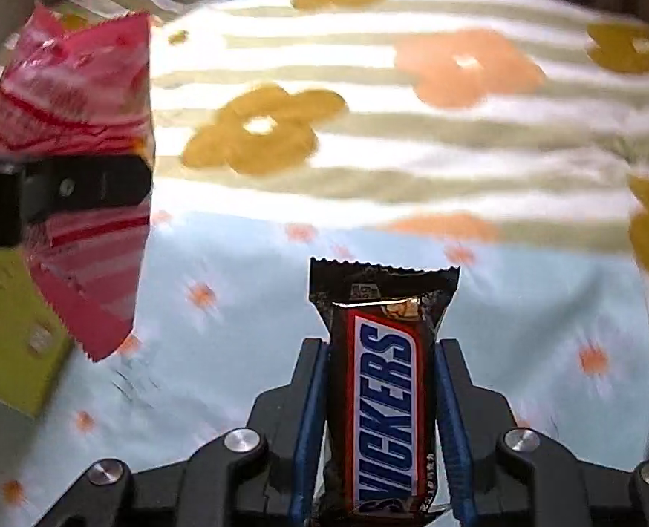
Which one is deeper in the image, the point at (187, 1) or the Snickers at pixel (385, 401)?
Answer: The point at (187, 1)
I'd like to know the distance between the point at (590, 10) and the Snickers at pixel (385, 401). [inches]
Answer: 46 in
The point at (636, 50) — depth? [inches]
Answer: 28 in
Work out how far the point at (194, 286) is from the camera's viewpoint. [inches]
Answer: 14 in
Camera-to-point at (223, 146) range? [inches]
Answer: 30 in
